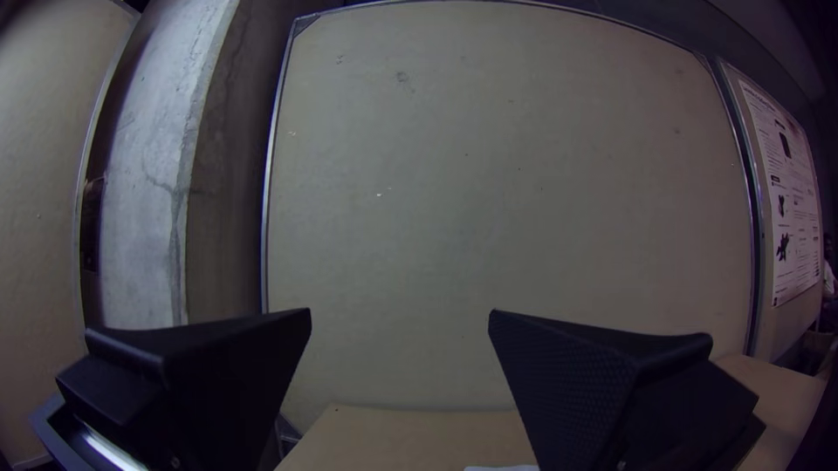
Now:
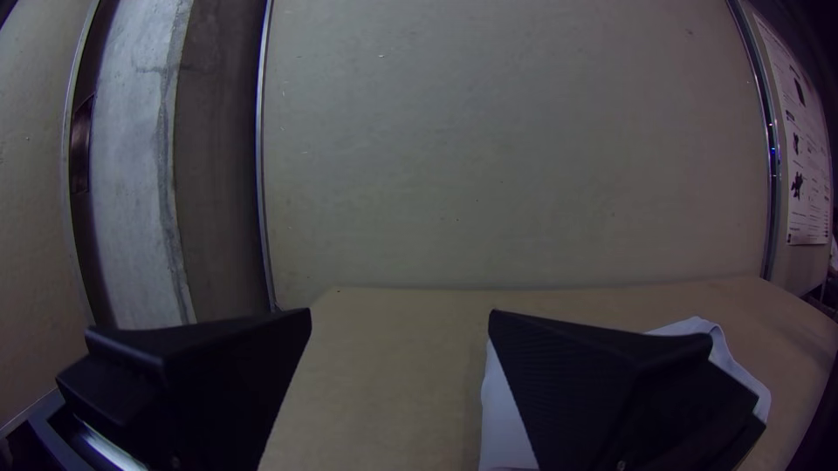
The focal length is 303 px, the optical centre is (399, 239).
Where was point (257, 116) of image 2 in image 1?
[262, 241]
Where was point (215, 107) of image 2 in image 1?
[223, 231]
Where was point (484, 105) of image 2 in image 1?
[473, 249]
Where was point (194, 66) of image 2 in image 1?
[202, 190]
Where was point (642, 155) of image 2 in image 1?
[622, 277]
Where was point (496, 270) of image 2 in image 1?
[479, 394]
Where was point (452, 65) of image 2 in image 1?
[445, 208]
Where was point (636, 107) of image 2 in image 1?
[619, 231]
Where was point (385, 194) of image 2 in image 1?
[380, 330]
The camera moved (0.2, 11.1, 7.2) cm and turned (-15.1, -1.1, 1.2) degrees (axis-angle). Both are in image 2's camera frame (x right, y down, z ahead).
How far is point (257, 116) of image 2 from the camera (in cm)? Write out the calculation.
Same point in image 1: (262, 241)
Lens distortion: too large to triangulate
Depth by eye ≈ 57.3 cm
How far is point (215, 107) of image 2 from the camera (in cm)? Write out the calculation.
Same point in image 1: (223, 231)
Lens distortion: too large to triangulate
Depth by eye ≈ 48.8 cm
